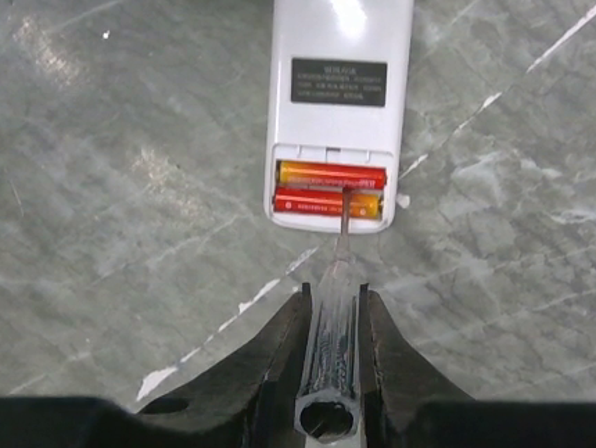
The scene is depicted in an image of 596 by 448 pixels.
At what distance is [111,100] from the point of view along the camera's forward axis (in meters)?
0.240

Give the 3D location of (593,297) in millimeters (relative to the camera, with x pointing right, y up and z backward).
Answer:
(133, -33, -232)

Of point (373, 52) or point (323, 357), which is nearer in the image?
point (323, 357)

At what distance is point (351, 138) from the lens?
215 mm

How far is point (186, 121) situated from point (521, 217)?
0.495 feet

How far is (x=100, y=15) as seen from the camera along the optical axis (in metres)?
0.236

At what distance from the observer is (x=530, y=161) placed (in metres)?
0.227

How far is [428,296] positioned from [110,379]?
150mm

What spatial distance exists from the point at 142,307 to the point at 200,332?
2.8cm

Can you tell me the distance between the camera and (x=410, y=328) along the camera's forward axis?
0.793ft

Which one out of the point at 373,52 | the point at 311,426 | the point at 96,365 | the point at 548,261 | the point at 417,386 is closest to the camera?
the point at 417,386

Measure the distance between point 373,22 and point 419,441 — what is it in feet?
0.655

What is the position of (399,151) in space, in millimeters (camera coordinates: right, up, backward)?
(41, 29, -217)

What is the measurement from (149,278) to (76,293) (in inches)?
1.32

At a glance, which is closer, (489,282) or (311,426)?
(311,426)

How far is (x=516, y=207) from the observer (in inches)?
9.07

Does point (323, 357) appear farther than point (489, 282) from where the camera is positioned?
No

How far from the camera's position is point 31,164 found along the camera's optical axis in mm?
247

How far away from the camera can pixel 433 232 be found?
23.5cm

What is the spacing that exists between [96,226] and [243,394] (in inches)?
7.43

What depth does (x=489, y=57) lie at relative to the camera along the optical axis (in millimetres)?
223

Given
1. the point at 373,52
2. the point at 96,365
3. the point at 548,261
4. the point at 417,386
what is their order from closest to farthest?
1. the point at 417,386
2. the point at 373,52
3. the point at 548,261
4. the point at 96,365

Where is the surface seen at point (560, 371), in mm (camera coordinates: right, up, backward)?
(121, -68, -238)
